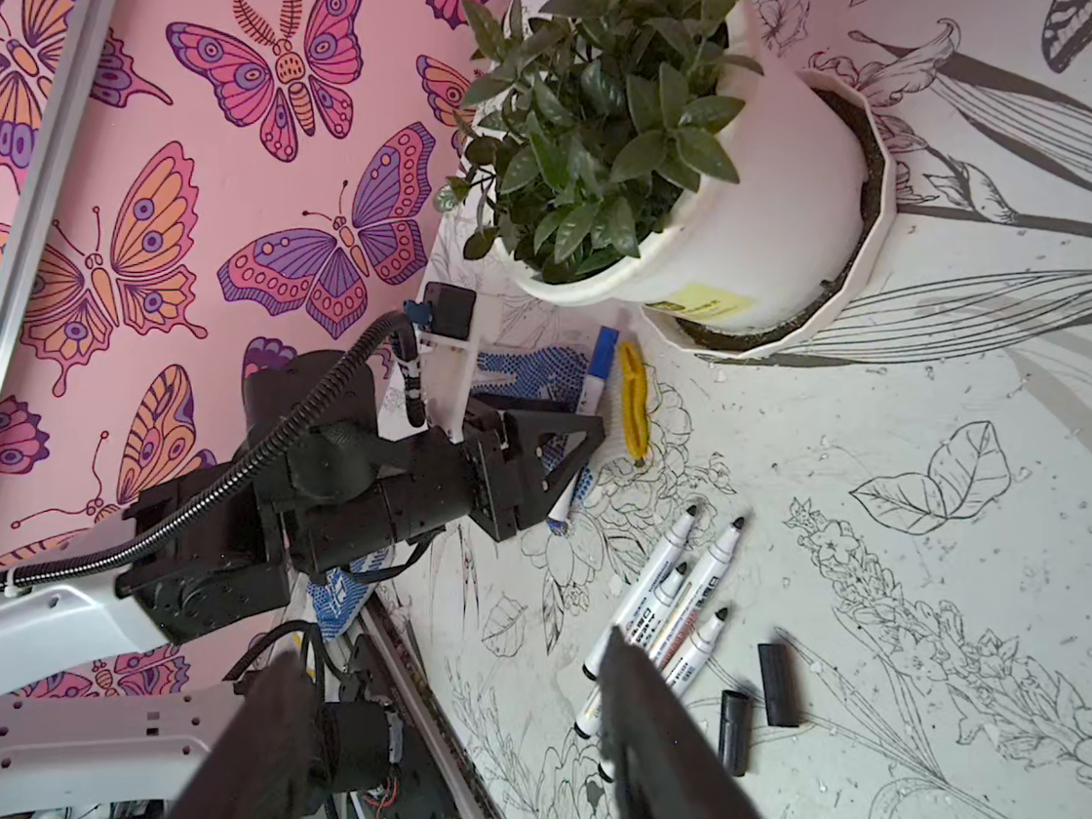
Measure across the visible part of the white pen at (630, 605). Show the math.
True span ≈ 13.2 cm
Opposite edges: (585, 673), (699, 505)
Span in the image = sqrt((699 - 585)^2 + (673 - 505)^2) = 203 px
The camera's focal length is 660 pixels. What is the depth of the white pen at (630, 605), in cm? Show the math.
Depth = focal length * true span / span in the image = 660 * 13.2 / 203 = 42.9 cm
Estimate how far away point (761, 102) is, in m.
0.282
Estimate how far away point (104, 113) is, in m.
0.650
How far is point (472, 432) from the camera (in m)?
0.406
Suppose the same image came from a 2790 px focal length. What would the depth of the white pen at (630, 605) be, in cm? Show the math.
Depth = focal length * true span / span in the image = 2790 * 13.2 / 203 = 181.4 cm
